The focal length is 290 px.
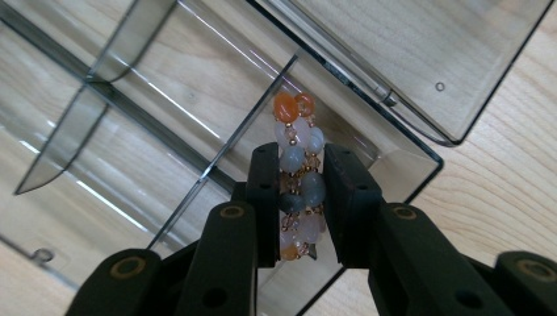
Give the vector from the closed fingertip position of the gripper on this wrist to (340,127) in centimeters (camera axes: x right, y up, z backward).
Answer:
(2.1, 2.1, -2.4)

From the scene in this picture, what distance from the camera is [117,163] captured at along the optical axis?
0.14 meters

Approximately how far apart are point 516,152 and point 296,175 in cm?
11.9

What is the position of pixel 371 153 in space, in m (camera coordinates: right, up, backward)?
(0.045, 0.002, -0.139)

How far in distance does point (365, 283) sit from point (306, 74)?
0.11m

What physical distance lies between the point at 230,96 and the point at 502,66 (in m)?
0.13

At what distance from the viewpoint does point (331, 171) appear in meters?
0.09

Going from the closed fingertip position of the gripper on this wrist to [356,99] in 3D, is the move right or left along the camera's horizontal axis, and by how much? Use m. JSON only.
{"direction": "right", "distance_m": 0.028}

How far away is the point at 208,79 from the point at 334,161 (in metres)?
0.08

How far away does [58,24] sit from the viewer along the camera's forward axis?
131mm

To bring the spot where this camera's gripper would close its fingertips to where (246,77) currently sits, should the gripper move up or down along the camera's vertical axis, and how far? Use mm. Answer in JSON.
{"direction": "up", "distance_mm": 44}

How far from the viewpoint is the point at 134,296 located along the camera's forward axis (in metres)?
0.05

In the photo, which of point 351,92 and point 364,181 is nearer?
point 364,181

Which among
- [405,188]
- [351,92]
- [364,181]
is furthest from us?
[351,92]

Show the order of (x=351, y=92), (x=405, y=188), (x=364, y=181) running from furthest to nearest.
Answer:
1. (x=351, y=92)
2. (x=405, y=188)
3. (x=364, y=181)

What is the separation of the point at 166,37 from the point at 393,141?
0.385 feet

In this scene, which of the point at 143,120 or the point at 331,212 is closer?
the point at 331,212

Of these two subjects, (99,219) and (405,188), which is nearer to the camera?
(405,188)

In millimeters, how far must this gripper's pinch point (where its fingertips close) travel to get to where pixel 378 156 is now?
49

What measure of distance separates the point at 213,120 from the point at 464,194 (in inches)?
5.12

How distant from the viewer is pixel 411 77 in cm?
13.3

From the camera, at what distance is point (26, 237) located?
0.508 ft

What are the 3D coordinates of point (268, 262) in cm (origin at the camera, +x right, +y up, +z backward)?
(-0.3, -2.9, -7.9)

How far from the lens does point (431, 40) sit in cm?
12.9

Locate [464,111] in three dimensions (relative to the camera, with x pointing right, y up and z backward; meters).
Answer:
(0.089, 0.022, -0.135)

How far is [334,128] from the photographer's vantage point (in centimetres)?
13.7

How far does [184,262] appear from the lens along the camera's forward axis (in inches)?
2.62
